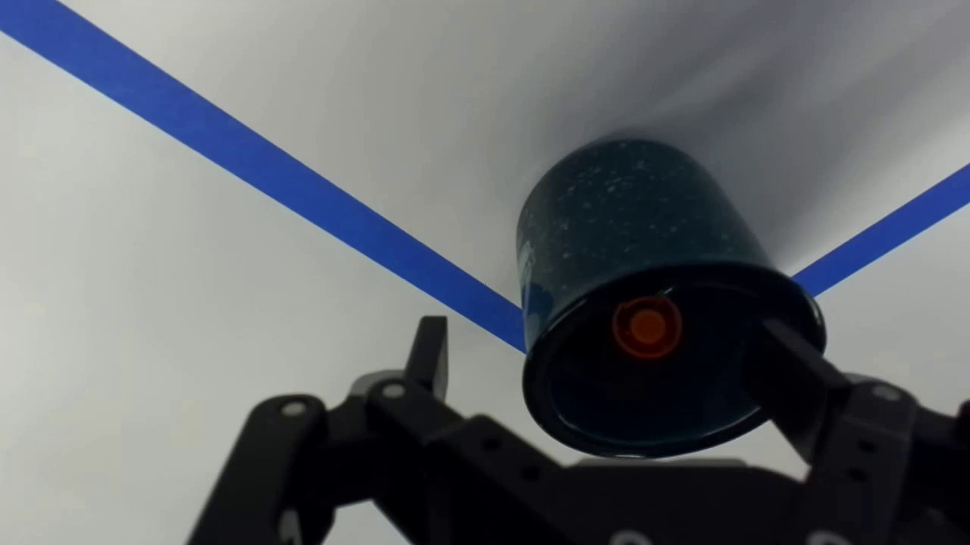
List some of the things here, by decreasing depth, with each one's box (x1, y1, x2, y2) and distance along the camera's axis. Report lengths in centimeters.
1. dark teal speckled mug: [517, 140, 825, 457], 17.3 cm
2. orange round object: [612, 296, 682, 360], 16.1 cm

